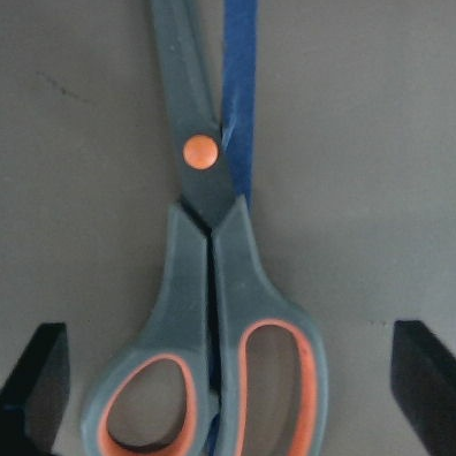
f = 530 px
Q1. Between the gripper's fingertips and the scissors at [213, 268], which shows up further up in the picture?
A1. The scissors at [213, 268].

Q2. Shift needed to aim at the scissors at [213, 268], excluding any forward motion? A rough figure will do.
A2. 0 cm to the left, then 3 cm up.

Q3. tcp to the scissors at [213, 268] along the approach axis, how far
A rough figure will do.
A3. Roughly 1 cm.

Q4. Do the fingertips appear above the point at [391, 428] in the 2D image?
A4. Yes.

